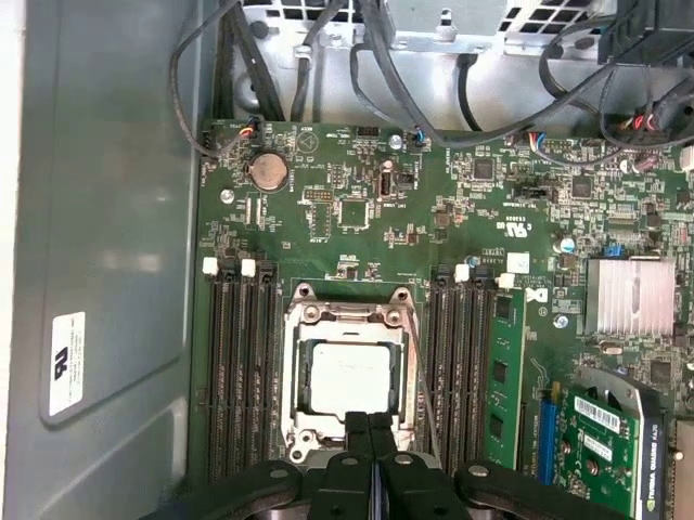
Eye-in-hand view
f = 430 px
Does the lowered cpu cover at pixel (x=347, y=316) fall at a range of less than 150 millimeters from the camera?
No.
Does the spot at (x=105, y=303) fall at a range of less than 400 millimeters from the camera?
Yes.
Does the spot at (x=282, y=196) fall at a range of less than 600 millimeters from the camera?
Yes.
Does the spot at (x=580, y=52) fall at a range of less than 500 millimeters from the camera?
Yes.
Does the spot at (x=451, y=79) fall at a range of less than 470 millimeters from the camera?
Yes.
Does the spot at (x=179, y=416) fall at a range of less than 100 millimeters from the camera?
No.
